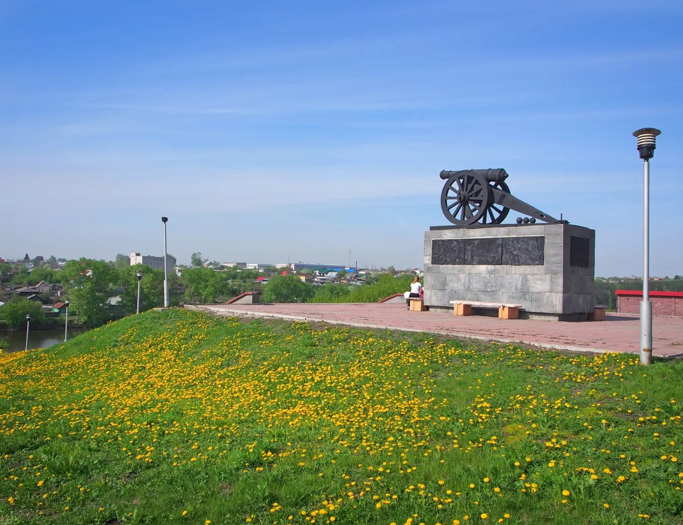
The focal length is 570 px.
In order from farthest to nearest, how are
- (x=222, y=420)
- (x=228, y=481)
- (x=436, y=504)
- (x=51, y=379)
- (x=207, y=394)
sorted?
(x=51, y=379), (x=207, y=394), (x=222, y=420), (x=228, y=481), (x=436, y=504)

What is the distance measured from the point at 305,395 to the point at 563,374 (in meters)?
3.94

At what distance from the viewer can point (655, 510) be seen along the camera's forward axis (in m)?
4.59

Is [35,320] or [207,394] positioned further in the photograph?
[35,320]

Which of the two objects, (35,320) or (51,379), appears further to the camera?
(35,320)

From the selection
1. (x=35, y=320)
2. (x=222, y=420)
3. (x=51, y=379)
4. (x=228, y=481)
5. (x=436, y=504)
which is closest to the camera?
(x=436, y=504)

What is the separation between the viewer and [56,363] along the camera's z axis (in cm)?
1696

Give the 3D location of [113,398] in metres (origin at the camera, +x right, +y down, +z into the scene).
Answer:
(-4.25, 2.53, 10.58)

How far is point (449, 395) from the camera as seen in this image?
26.7 ft

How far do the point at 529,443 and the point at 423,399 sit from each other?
220cm

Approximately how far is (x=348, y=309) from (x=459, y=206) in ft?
18.7

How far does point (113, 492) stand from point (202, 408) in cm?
311

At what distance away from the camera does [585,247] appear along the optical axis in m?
16.7

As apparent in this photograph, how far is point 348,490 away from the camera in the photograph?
5.35 m

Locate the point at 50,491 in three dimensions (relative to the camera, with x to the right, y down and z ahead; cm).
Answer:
(-302, 238, 588)

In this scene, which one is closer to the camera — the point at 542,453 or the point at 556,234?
the point at 542,453

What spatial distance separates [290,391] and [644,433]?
5.07 metres

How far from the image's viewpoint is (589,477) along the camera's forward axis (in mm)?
5093

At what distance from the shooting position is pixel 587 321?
16589 mm

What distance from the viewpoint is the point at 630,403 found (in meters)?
7.11

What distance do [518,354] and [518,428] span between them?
359 centimetres

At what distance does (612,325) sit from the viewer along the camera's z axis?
14948mm

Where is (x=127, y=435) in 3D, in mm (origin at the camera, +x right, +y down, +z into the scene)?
(-2862, 2320, 7592)
